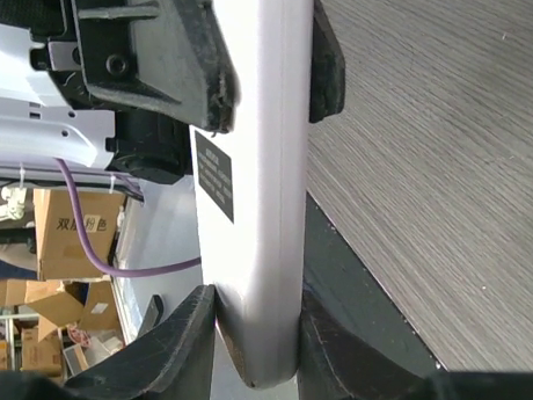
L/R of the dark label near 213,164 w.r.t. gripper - Left
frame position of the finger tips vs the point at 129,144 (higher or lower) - Lower
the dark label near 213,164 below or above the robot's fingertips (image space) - Above
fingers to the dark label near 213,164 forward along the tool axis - 8 mm
